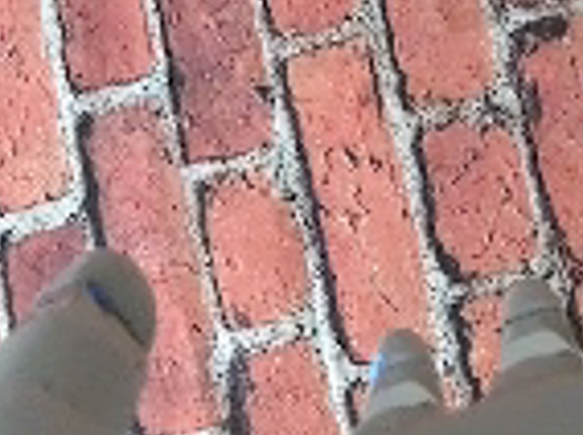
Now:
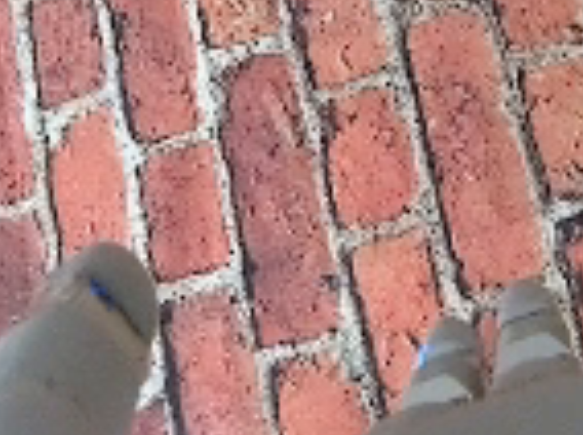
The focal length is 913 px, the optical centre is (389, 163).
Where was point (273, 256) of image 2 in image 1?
[201, 66]
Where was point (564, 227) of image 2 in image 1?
[517, 37]
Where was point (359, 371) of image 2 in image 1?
[293, 189]
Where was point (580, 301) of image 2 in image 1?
[533, 120]
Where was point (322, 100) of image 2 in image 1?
out of view
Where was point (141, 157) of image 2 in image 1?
out of view
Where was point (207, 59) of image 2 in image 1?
out of view
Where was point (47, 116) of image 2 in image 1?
out of view
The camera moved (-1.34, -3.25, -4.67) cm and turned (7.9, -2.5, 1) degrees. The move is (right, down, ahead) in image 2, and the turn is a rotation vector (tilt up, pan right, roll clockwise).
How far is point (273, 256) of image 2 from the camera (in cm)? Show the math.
In image 1: (201, 66)
Lens distortion: small, but non-square pixels can throw off triangulation
Depth by eye ≈ 61.8 cm
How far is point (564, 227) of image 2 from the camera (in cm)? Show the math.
In image 1: (517, 37)
Lens distortion: small, but non-square pixels can throw off triangulation
Depth by eye ≈ 58.5 cm
